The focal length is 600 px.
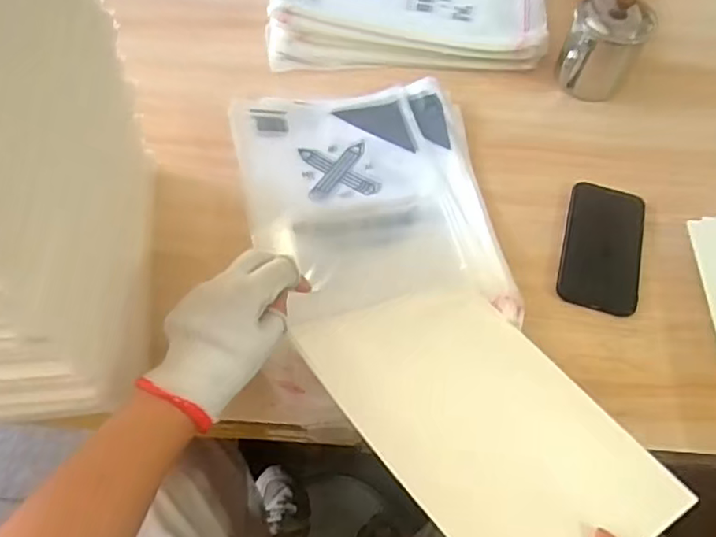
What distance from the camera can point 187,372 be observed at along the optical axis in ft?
1.371

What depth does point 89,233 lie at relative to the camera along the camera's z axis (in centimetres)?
38.5

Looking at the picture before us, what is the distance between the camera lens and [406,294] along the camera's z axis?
541 mm

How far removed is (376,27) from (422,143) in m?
0.172

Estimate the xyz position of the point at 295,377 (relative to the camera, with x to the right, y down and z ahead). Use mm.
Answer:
(-53, 94, 515)

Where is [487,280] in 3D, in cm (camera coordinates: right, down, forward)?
(11.9, 1.1, 54.8)

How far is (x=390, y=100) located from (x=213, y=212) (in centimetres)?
23.8

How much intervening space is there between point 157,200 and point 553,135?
449mm

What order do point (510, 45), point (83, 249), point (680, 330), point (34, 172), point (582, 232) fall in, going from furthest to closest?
point (510, 45) → point (582, 232) → point (680, 330) → point (83, 249) → point (34, 172)

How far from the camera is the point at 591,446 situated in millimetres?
437

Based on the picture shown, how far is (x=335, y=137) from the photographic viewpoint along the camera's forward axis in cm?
65.3

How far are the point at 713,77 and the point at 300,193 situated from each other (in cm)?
55.4

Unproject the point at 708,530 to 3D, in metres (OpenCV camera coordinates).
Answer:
(0.498, 0.372, 0.845)

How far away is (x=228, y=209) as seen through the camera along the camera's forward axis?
620 mm

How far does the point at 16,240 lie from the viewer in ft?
0.935

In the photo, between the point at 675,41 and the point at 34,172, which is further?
the point at 675,41

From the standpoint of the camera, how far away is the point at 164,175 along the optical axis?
2.016 ft

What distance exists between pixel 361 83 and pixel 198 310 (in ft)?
1.247

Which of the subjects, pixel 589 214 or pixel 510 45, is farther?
pixel 510 45

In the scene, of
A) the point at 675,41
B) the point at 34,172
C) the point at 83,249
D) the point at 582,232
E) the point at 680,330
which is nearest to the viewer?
the point at 34,172

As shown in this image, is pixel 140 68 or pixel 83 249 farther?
pixel 140 68

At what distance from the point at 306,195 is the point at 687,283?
1.254 feet

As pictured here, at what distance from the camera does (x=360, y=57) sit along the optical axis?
2.354 ft
